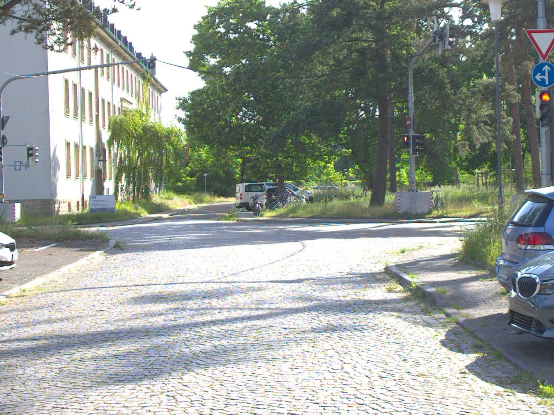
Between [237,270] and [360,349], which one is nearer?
[360,349]

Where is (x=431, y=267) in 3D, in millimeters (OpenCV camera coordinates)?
(2643, 1019, 20357)

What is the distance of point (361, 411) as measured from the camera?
790 cm

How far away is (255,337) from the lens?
1169cm

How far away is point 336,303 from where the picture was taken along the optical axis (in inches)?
593

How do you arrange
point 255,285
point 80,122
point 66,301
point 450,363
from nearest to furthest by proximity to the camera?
point 450,363 → point 66,301 → point 255,285 → point 80,122

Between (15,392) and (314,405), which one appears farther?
(15,392)

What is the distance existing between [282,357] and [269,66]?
191 ft

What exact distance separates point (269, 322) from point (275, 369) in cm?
325

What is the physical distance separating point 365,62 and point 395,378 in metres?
47.3

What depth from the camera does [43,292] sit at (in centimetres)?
1855

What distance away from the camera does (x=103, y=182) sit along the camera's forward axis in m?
74.5

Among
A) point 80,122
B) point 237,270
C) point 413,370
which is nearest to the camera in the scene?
point 413,370

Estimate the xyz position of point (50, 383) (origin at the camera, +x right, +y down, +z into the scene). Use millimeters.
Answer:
(-1771, 1366, 9270)

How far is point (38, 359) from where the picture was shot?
10602mm

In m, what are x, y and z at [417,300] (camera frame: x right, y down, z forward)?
(1.86, 1.23, 15.75)

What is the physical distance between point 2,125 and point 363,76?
1932 cm

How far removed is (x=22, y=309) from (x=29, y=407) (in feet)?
24.5

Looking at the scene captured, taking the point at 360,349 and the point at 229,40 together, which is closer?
the point at 360,349

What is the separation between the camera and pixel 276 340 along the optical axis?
37.7ft

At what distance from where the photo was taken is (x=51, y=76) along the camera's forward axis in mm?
60563

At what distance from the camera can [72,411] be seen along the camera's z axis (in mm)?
8093

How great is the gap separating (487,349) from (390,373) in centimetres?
213
